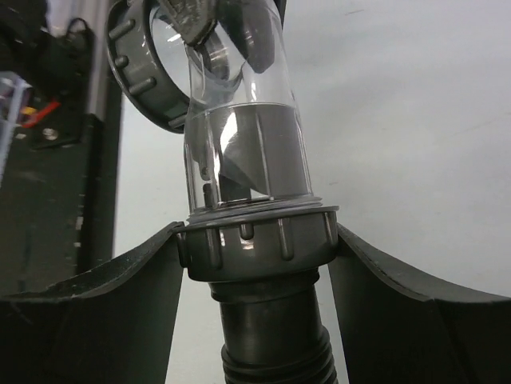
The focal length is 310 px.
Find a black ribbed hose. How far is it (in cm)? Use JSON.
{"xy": [275, 344], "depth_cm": 11.1}
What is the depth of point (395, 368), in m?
0.075
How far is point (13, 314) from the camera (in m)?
0.045
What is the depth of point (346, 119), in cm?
34.3
